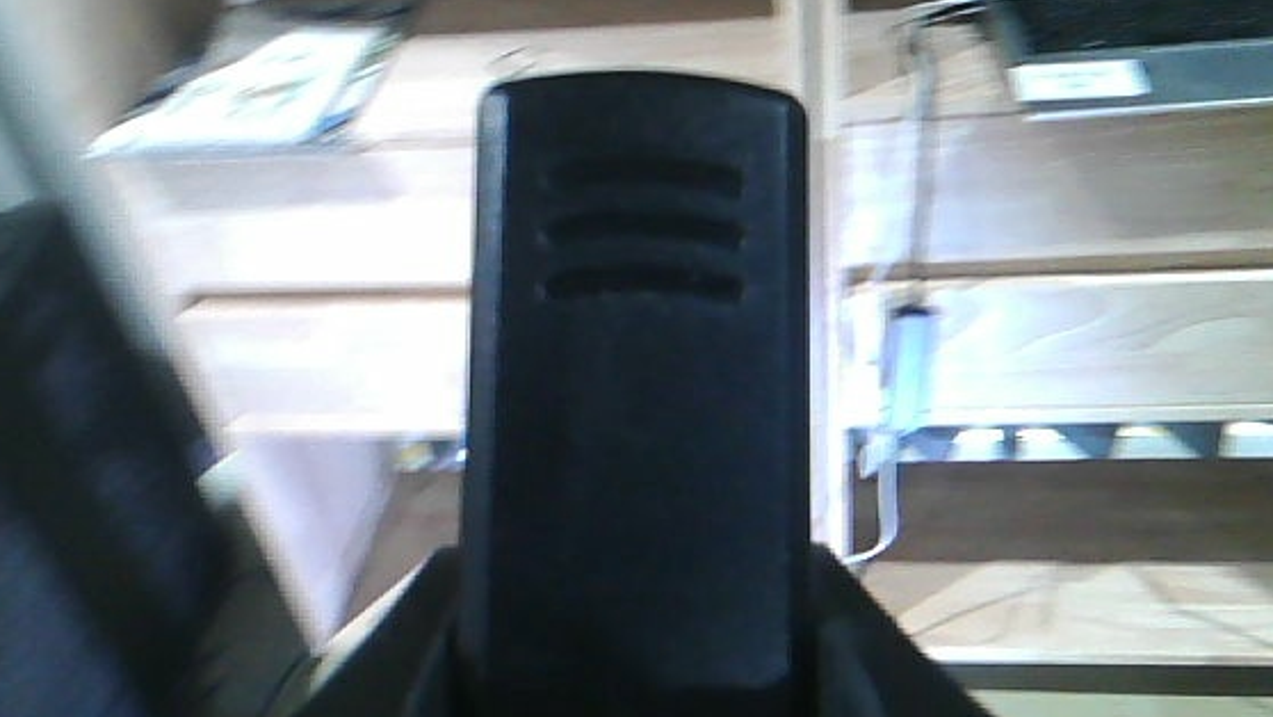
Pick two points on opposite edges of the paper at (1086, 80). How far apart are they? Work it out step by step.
Actual size: about 8.5 cm
Endpoints: (1014, 84), (1146, 77)
Size in pixels = sqrt((1146 - 1014)^2 + (84 - 77)^2) = 132 px
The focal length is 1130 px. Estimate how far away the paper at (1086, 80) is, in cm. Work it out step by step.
Depth = focal length * actual size / size in pixels = 1130 * 8.5 / 132 = 72.8 cm
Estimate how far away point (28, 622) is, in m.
1.192
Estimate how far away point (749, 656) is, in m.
0.102
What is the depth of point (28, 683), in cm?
117.7
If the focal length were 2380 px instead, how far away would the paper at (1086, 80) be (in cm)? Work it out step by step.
Depth = focal length * actual size / size in pixels = 2380 * 8.5 / 132 = 153.3 cm
